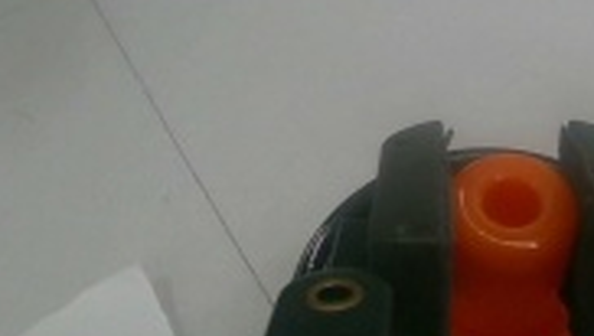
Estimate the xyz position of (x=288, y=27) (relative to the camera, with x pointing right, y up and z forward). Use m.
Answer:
(-0.002, 0.038, 0.196)

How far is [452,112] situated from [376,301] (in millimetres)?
102

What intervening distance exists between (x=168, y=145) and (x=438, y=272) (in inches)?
4.37

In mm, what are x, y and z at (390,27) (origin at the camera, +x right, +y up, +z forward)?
(25, 38, 188)

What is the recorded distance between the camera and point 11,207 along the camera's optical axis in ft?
0.56

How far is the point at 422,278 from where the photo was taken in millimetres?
74

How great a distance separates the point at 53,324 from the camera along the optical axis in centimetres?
14.7

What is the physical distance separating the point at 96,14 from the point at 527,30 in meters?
0.12

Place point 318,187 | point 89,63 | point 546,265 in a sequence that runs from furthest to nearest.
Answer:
point 89,63 > point 318,187 > point 546,265

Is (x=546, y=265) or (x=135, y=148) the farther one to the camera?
(x=135, y=148)

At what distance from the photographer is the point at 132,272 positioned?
15.2 cm

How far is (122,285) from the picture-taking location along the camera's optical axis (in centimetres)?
15.0

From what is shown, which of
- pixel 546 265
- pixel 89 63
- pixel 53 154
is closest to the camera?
pixel 546 265

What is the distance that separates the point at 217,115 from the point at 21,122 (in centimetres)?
4.8

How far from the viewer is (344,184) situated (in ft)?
0.51

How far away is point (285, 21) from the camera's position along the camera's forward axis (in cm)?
19.8

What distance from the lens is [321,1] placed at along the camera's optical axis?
0.20 m

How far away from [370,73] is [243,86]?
0.105 ft

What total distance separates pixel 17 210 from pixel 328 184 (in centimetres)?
6.8

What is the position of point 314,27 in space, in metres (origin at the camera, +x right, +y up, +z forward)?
(0.005, 0.038, 0.194)

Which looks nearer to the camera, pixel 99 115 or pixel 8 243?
pixel 8 243

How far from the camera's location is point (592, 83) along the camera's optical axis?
6.35 inches

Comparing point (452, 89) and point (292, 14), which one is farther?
point (292, 14)
